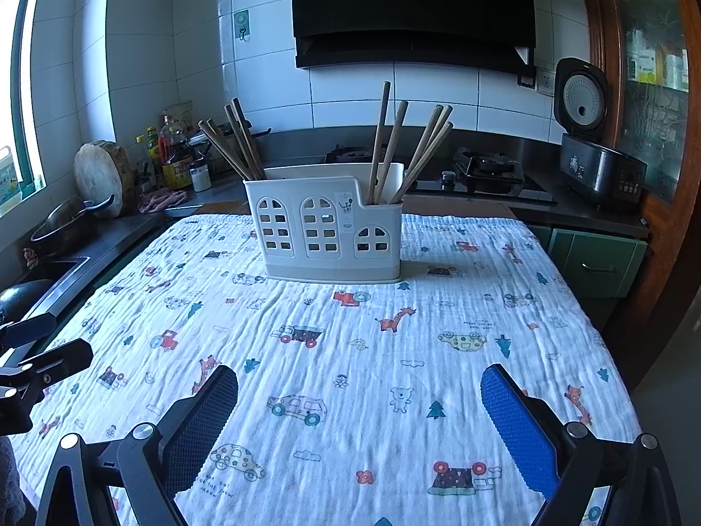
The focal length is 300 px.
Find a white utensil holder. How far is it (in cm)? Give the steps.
Position in the image: (318, 233)
Endpoints: (322, 163), (325, 282)
Size in pixels = sqrt((325 - 322)^2 + (282 - 163)^2) = 119 px
True size ≈ 15.5 cm
Distance from the camera = focal length * true size / size in pixels = 300 * 15.5 / 119 = 39.1 cm
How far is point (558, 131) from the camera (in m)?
0.927
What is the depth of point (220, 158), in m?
1.003
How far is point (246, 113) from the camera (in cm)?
107.9
